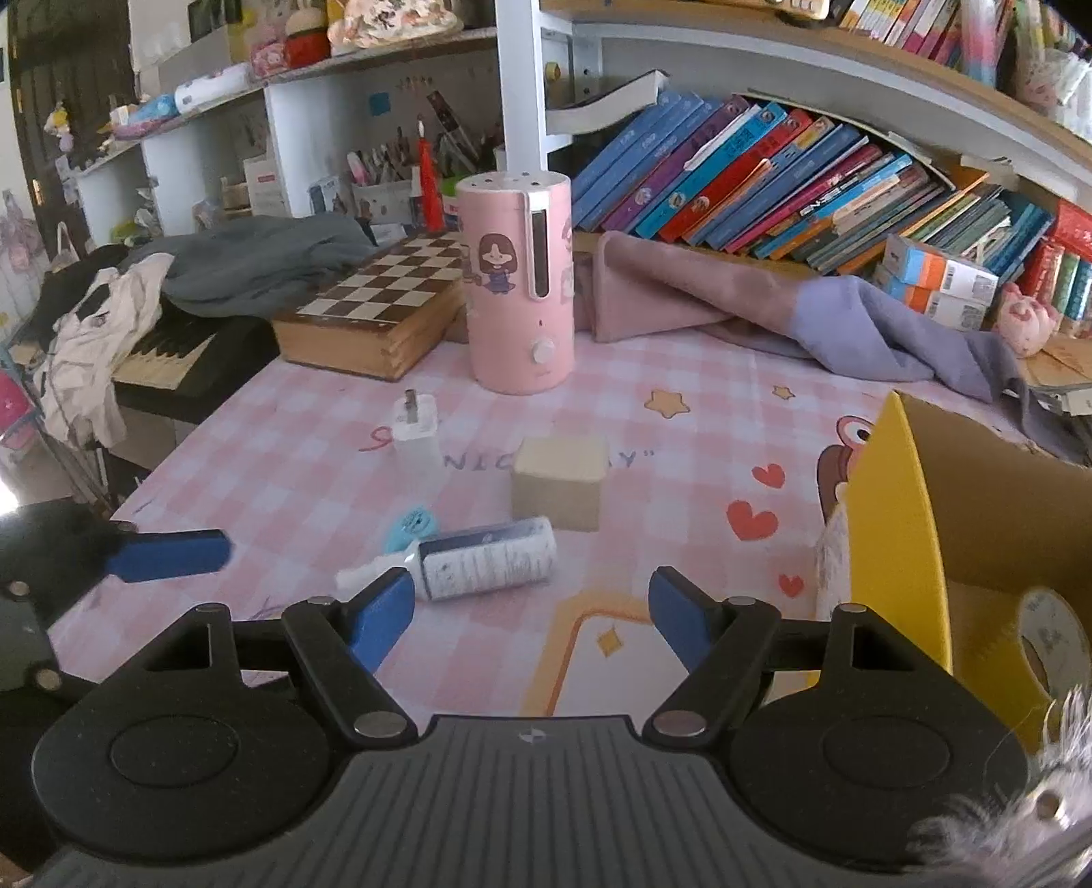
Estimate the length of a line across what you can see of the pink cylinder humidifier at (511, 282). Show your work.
Physical size ~ 7.9 cm
Opposite edges: (464, 284), (572, 281)
Size in pixels = sqrt((572 - 464)**2 + (284 - 281)**2) = 108 px
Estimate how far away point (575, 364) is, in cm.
43.3
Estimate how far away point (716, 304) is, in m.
0.433
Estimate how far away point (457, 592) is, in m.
0.255
